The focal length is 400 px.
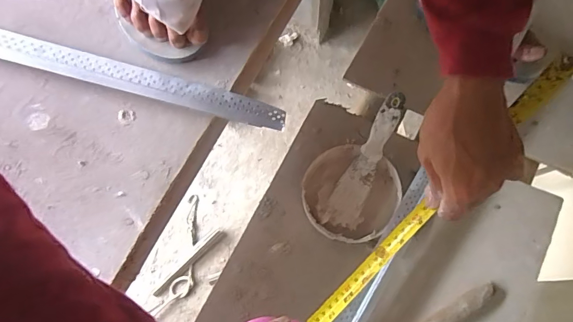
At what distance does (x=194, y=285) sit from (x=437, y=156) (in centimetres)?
173.7

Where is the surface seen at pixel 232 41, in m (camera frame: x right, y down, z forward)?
(-0.068, -0.150, 0.499)

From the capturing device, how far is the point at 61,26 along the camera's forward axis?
483 mm

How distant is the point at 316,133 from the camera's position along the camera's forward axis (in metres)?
0.65

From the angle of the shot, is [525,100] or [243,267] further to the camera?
[243,267]

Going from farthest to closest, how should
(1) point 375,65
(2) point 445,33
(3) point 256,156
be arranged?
(3) point 256,156 → (1) point 375,65 → (2) point 445,33

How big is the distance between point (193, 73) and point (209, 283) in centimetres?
158.9

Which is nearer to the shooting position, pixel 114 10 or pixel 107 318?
pixel 107 318

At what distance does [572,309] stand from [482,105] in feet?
1.92

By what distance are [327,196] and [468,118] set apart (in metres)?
0.32

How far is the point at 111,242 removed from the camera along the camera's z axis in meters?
0.42

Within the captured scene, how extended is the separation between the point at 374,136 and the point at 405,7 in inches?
11.89

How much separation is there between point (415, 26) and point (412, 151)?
0.762 ft

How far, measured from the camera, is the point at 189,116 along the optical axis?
46.7 centimetres

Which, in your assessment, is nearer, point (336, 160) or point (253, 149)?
point (336, 160)

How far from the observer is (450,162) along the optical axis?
1.036ft

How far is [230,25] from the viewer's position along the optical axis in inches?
20.08

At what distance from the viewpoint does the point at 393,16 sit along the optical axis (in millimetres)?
724

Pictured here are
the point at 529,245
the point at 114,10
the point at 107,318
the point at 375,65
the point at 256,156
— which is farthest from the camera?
the point at 256,156

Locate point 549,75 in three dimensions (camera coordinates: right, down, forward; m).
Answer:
(0.237, -0.077, 0.357)

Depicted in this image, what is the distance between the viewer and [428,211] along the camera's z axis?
0.38 metres

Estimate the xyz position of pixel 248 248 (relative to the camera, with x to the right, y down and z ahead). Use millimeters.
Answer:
(-58, 134, 604)

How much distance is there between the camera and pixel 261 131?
6.923 feet
